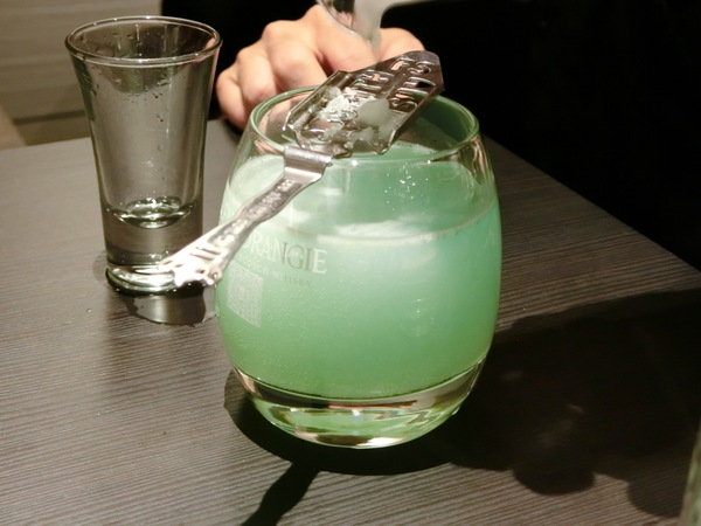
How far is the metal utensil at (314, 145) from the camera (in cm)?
33.3
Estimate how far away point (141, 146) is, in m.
0.420
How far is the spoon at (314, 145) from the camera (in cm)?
33.3
